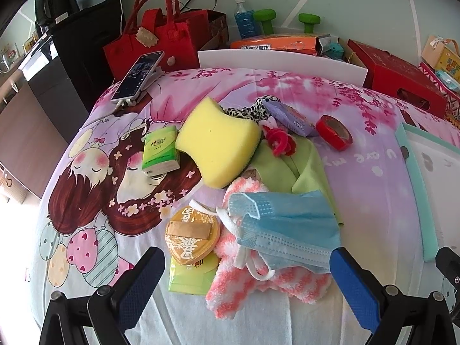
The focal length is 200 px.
So if the round gold packet at x=192, y=233 were to go to where the red bag at x=182, y=33 is, what's that move in the camera's left/right, up/down and forward/back?

10.5 cm to the left, 40.4 cm up and 17.4 cm forward.

In this wrist photo, which way must the phone at x=131, y=86 be shifted sideways to sit at the horizontal centre?

Right.

On the image's horizontal axis, does the phone at x=131, y=86 fall left or right of the pink checked cloth at x=231, y=286?

Left.

From the camera's viewpoint, does the pink checked cloth at x=231, y=286 sit closer or farther than the red bag at x=182, y=33?

Closer.

The yellow sponge at x=221, y=142 is the target. Which way does the phone at x=131, y=86 have to move in the image to reach it, right or left?

Right.

Is the yellow sponge at x=221, y=142 closer to the camera or farther from it than the phone at x=131, y=86?

Closer.

if the fingers only open to 3.1 cm, is the yellow sponge at x=221, y=142 narrow enough for them? Reply YES or NO.

NO.

